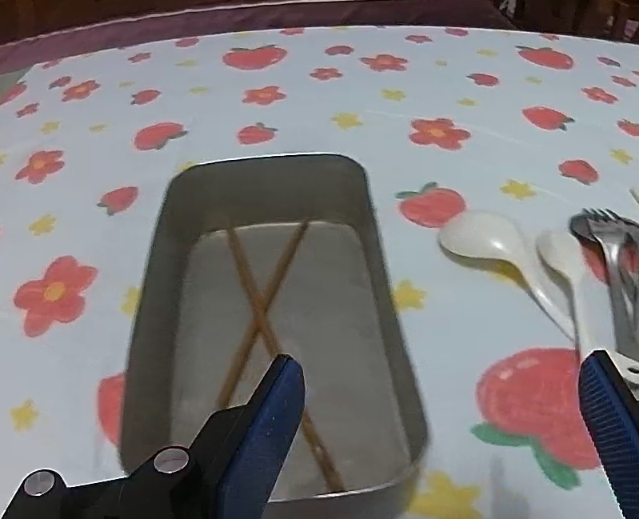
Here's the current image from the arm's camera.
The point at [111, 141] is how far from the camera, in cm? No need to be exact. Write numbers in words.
Forty-four centimetres.
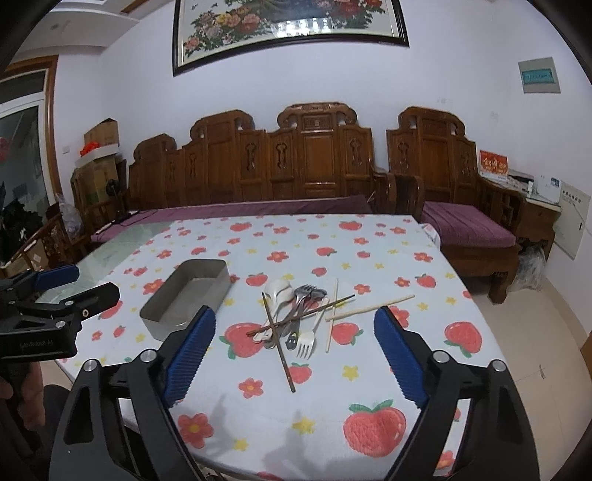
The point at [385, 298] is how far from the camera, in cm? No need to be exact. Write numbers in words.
Forty-one centimetres.
